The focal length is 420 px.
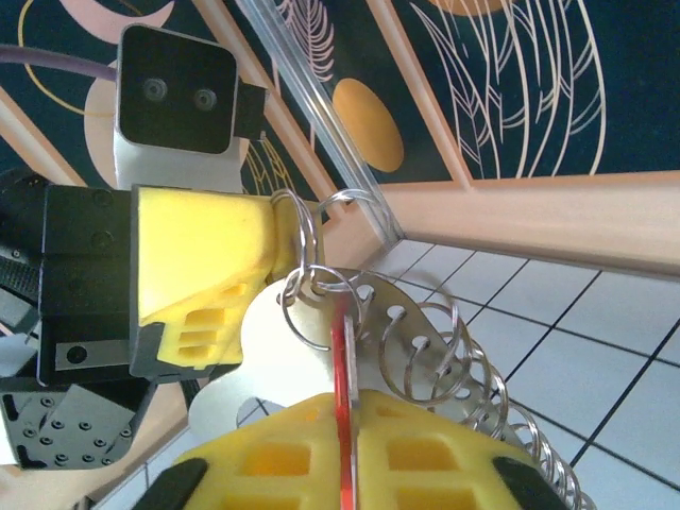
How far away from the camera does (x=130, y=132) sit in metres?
0.15

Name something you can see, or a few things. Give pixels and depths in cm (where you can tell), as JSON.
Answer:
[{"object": "red key", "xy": [340, 356]}, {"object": "keyring", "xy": [356, 301]}, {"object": "tabletop", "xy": [606, 351], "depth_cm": 40.1}]

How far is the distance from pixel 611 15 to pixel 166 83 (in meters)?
0.37

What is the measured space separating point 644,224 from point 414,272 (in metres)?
0.34

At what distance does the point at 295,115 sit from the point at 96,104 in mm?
325

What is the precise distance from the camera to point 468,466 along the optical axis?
0.199ft

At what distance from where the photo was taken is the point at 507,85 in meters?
0.46

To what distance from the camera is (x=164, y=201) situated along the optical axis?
9.7 centimetres

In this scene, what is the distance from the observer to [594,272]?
1.612ft

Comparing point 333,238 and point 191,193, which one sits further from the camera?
point 333,238

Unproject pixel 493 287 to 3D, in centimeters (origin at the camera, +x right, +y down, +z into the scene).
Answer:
(20.9, 3.8, 57.0)

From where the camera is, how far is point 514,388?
1.391 feet

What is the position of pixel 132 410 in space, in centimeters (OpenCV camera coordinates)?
(-11.4, 8.3, 22.9)

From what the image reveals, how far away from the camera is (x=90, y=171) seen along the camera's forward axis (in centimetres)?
64.3

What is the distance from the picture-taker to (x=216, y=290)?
0.308ft

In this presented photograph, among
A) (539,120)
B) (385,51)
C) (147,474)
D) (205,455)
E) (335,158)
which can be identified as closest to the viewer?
(205,455)

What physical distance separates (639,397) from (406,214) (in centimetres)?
52.7

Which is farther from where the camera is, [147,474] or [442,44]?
[147,474]
